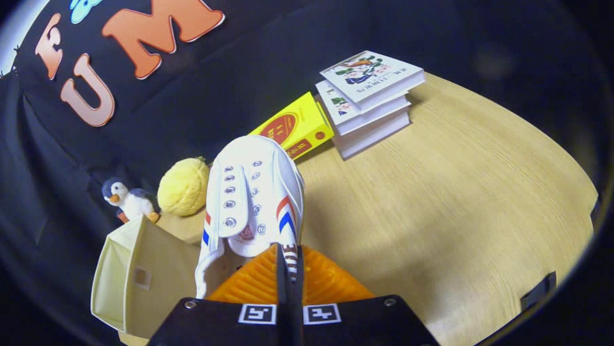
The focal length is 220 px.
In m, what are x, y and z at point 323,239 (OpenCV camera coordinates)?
(0.025, 0.114, 0.320)

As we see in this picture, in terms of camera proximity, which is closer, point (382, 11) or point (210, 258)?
point (210, 258)

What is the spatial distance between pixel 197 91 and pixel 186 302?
714 millimetres

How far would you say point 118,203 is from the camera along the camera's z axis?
524 mm

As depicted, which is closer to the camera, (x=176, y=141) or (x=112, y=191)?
(x=112, y=191)

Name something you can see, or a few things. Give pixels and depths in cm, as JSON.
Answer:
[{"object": "white canvas shoe", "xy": [253, 199], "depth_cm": 15.8}, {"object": "cream storage box", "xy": [139, 280], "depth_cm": 20.8}, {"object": "yellow plush ball", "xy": [182, 186], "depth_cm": 47.0}, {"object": "toy penguin", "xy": [129, 199], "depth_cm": 54.9}, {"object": "wooden table", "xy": [460, 212], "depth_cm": 23.7}, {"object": "yellow box", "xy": [296, 127], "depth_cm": 45.5}]

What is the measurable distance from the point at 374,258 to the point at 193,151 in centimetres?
74.9

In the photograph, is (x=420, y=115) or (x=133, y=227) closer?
(x=133, y=227)

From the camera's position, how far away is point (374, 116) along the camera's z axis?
0.39 m

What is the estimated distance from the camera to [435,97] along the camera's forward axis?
429 millimetres

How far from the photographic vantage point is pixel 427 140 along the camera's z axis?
36.0cm

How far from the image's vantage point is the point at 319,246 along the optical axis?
1.028 feet

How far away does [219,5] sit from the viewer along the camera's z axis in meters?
0.42

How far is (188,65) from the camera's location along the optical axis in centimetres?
53.9

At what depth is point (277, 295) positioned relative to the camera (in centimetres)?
8.7

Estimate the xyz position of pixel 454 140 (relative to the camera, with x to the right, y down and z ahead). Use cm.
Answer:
(25.6, -5.6, 32.3)

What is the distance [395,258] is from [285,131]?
1.170 ft

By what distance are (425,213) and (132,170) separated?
1.07 m
